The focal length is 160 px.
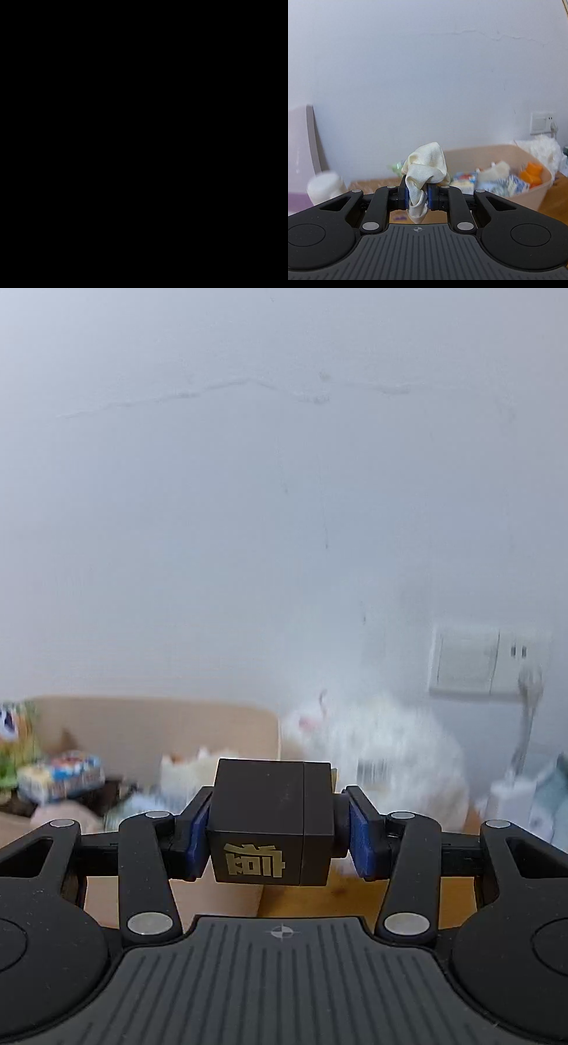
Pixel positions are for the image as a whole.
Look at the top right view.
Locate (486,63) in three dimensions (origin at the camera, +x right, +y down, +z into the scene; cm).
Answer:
(19.3, -24.7, 46.2)

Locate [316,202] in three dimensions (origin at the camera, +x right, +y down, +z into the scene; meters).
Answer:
(-0.171, 0.097, 0.193)

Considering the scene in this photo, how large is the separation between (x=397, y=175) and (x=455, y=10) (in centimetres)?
60.4

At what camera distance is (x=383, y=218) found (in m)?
0.065

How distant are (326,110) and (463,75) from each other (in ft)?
1.531

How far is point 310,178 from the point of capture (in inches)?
17.23

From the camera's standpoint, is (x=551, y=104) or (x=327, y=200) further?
(x=551, y=104)

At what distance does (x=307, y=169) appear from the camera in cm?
43.3

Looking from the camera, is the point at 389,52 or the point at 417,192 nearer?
the point at 417,192

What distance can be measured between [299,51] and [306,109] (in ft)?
0.749

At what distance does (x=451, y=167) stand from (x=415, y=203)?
33.1cm

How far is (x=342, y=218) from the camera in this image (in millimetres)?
60

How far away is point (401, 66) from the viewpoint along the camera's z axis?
44.5cm

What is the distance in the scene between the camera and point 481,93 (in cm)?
49.5

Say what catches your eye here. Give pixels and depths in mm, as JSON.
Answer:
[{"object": "beige storage bin", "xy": [489, 152], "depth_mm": 427}, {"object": "crumpled cream-white cloth", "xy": [426, 170], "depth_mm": 114}]

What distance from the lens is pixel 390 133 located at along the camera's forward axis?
0.512 metres

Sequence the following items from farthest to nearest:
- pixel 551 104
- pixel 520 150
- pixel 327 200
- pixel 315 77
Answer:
pixel 551 104 → pixel 315 77 → pixel 520 150 → pixel 327 200

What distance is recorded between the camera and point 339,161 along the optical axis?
52.7cm
